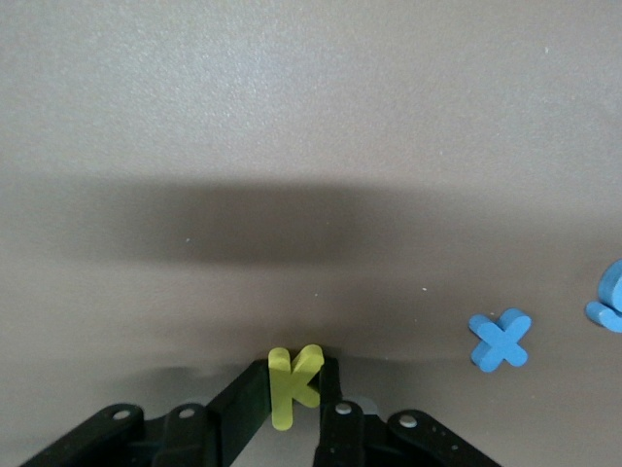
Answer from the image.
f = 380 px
Prompt: how far away is the spot at (365, 41) from the camera in this shot
[A] 13.0 cm
[B] 28.1 cm
Response: A

Prompt: What depth would a depth sensor at the camera report for the spot at (606, 229)?
[A] 9.7 cm
[B] 16.4 cm
Response: B

Prompt: The spot at (314, 101) closer than 8 cm to the lens?
[A] Yes
[B] No
Response: B

Prompt: The spot at (295, 437) — depth?
[A] 96.0 cm
[B] 53.2 cm
[C] 16.3 cm
[D] 29.4 cm
Response: C

Prompt: Where along the depth axis is the spot at (443, 351), counting from the camera?
[A] 5.9 cm
[B] 3.6 cm
[C] 9.9 cm
[D] 16.5 cm
Response: D

